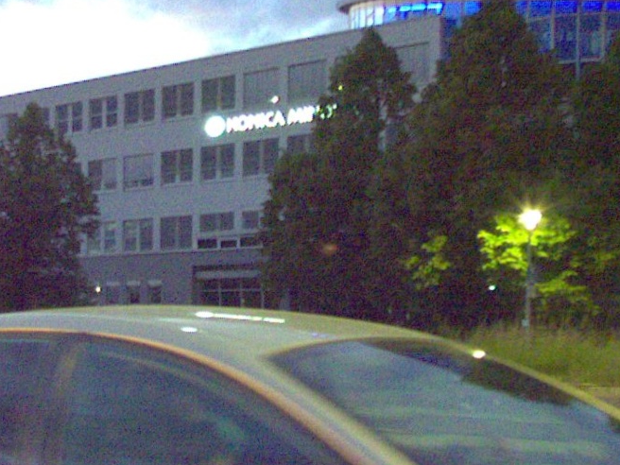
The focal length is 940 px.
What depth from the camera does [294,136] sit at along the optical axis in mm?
50386

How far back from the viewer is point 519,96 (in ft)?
103

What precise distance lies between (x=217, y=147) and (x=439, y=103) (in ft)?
73.0

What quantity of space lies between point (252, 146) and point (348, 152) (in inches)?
643

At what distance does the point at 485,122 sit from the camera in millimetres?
30764

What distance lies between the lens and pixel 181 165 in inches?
2082

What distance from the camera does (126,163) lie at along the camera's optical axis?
54.5 metres

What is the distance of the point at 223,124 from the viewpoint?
52.1 metres

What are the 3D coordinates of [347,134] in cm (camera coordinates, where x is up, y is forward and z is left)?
(343, 3586, -117)

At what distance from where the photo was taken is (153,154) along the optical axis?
53.7m

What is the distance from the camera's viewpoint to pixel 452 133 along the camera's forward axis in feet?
102

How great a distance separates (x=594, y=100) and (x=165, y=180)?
27.1 meters

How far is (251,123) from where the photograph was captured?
51293 mm

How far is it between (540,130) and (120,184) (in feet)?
98.8

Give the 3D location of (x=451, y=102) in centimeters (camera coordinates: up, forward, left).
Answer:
(387, 3141, -416)

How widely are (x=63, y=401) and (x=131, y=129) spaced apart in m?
52.5

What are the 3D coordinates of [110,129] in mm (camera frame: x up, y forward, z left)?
(6743, 62269, 13299)
